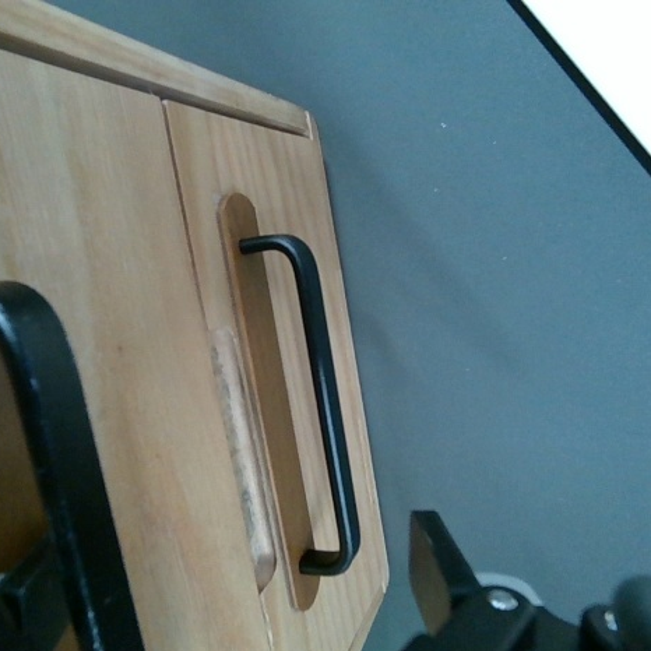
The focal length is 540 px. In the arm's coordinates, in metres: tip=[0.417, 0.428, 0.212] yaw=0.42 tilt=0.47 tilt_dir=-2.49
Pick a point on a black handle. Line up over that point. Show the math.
Black handle: at (317, 562)
Spot straight below the gripper: (420, 340)
Offset right in the picture ≈ -0.018 m
Offset up in the picture ≈ -0.085 m
Picture right, in the arm's axes = (cos(yaw), sin(yaw)) = (cos(0.42), sin(0.42)) = (0.913, 0.408)
Picture up, in the arm's axes = (-sin(yaw), cos(yaw)) = (-0.408, 0.913)
Move = offset right × picture right + offset up × picture up = -0.018 × (0.913, 0.408) + (-0.085) × (-0.408, 0.913) = (0.018, -0.085) m
New position = tip + move = (0.417, 0.428) + (0.018, -0.085) = (0.435, 0.343) m
Length of the move = √(0.018² + (-0.085)²) = 0.087 m
Lined up to begin with (within 0.02 m)? 0.087 ≥ 0.02, so no
